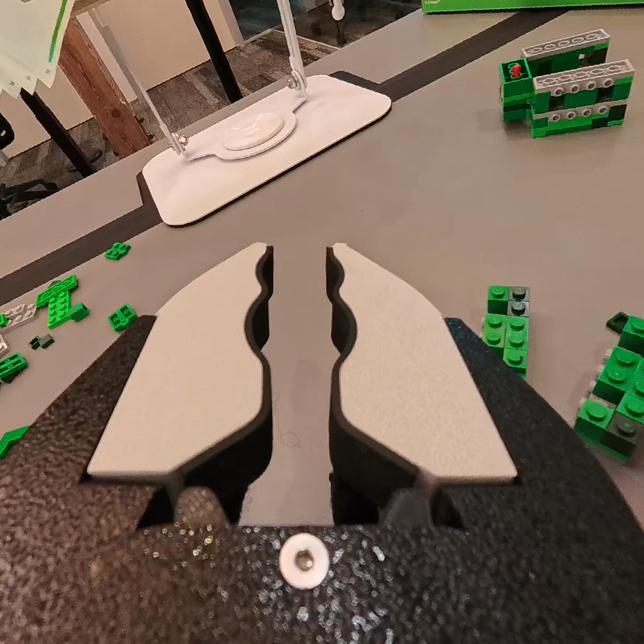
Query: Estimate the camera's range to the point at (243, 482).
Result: About 7.8 cm
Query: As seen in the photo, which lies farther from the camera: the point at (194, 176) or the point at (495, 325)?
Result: The point at (194, 176)
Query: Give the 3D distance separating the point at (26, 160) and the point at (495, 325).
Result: About 381.2 cm
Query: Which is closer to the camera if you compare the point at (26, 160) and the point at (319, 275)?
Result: The point at (319, 275)
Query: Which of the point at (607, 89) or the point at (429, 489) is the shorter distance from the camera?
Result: The point at (429, 489)
